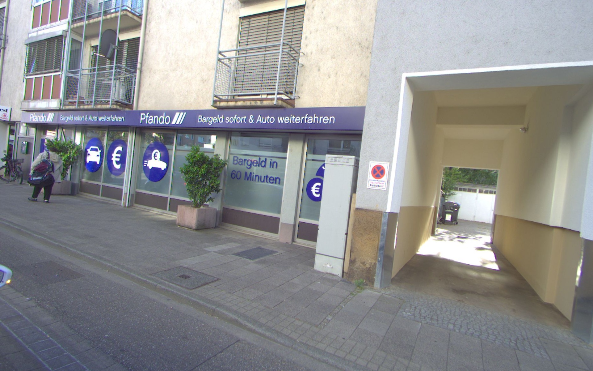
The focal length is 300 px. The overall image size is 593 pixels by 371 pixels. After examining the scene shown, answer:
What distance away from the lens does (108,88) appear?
31.6ft

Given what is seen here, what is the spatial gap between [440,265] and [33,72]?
1545cm

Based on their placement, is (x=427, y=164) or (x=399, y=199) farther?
(x=427, y=164)

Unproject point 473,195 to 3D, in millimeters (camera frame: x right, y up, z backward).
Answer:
(15125, -113, -26215)

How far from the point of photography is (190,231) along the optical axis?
23.4 feet

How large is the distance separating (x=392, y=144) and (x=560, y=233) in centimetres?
313

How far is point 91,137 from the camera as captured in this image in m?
11.4

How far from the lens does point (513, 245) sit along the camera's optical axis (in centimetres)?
847

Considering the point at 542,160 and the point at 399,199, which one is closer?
the point at 399,199

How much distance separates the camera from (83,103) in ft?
35.1

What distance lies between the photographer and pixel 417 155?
638 cm

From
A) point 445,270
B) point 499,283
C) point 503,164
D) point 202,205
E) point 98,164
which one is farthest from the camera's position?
point 503,164

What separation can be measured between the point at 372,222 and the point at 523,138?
650cm

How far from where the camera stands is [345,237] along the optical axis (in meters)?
4.87

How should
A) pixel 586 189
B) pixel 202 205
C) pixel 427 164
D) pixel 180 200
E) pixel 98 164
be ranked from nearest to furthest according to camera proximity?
pixel 586 189 < pixel 202 205 < pixel 427 164 < pixel 180 200 < pixel 98 164

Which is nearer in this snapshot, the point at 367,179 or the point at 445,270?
the point at 367,179

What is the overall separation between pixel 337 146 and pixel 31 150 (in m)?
13.4

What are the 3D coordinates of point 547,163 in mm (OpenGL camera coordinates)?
(4584, 537, -5593)

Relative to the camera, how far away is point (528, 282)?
20.3 ft

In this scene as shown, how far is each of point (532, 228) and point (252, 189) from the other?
247 inches

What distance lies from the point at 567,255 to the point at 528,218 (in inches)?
85.8

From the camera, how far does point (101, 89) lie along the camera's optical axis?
9.67 meters

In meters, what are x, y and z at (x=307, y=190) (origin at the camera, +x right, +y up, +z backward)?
(0.22, 0.06, -6.83)
